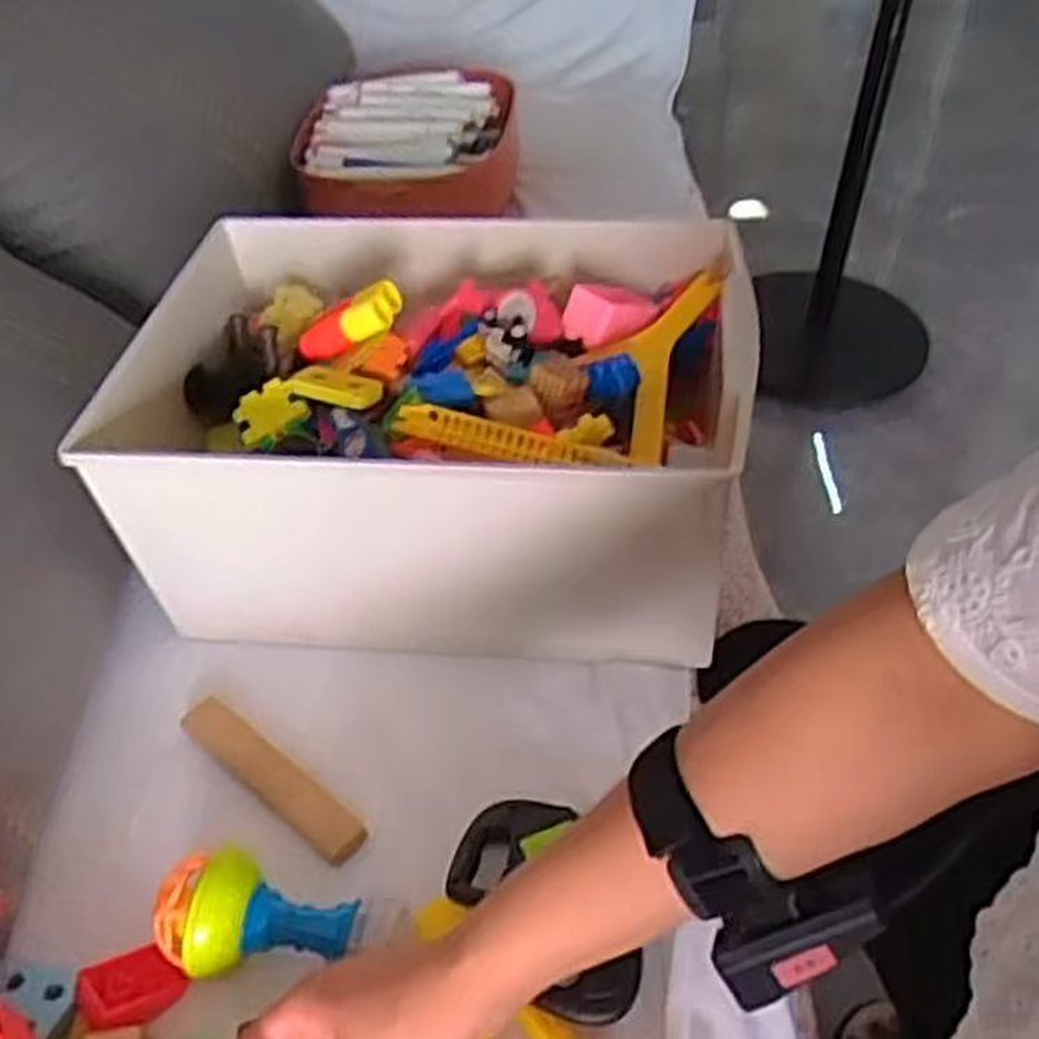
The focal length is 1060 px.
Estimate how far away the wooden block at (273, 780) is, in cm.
65.5
